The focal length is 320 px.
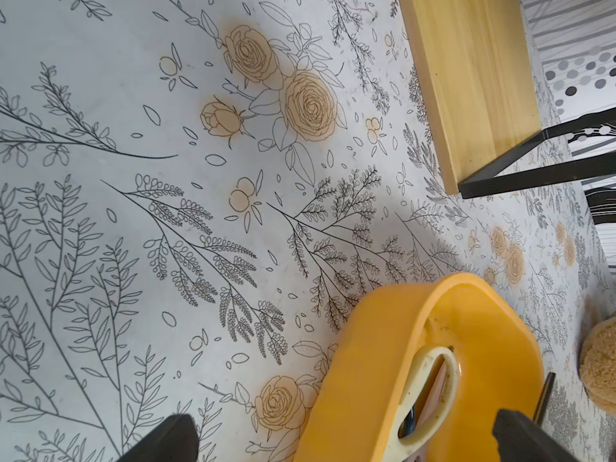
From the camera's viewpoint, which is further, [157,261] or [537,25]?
[537,25]

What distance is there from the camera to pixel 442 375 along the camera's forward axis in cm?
22.1

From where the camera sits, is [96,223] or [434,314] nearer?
[96,223]

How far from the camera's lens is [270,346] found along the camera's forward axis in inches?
6.93

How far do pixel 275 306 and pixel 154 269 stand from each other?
0.062m

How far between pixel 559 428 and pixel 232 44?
20.85 inches

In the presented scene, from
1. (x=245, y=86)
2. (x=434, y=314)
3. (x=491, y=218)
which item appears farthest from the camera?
(x=491, y=218)

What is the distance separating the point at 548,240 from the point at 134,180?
0.449m

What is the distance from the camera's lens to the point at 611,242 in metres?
0.514

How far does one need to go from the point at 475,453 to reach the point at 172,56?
306 millimetres

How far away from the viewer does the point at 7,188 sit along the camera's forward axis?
0.126 m

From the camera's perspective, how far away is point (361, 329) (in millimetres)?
180

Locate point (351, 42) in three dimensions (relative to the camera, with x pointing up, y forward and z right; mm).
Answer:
(117, 219, 30)

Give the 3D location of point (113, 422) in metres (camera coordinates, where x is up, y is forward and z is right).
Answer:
(-0.073, 0.138, -0.078)

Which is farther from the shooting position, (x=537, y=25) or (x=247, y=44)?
(x=537, y=25)

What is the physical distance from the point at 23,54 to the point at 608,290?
0.755 meters

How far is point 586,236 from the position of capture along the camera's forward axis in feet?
1.536

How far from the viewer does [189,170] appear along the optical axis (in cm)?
15.9

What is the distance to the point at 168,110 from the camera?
15.5 centimetres

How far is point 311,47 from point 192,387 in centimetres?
18.6

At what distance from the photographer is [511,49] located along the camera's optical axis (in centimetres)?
32.5

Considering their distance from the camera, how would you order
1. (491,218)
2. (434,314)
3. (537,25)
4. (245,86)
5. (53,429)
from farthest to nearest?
(537,25), (491,218), (434,314), (245,86), (53,429)

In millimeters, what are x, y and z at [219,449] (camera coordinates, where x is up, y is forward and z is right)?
(-99, 158, -42)
